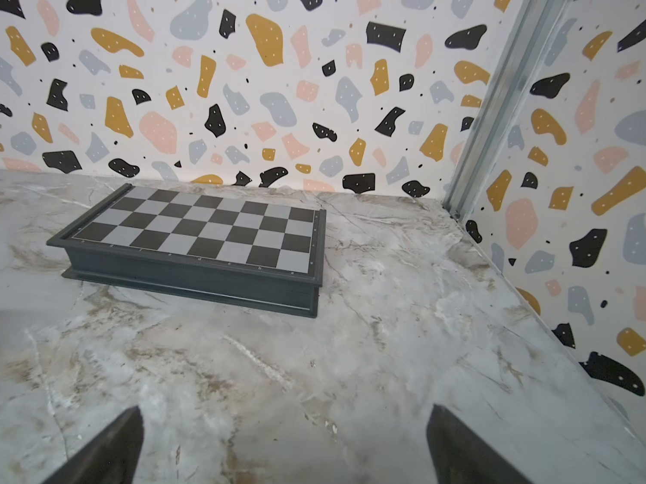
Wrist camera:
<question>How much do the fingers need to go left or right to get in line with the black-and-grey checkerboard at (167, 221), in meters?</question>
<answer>About 0.125 m to the left.</answer>
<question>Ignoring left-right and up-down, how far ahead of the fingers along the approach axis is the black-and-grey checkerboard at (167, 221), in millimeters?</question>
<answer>About 218 mm.</answer>
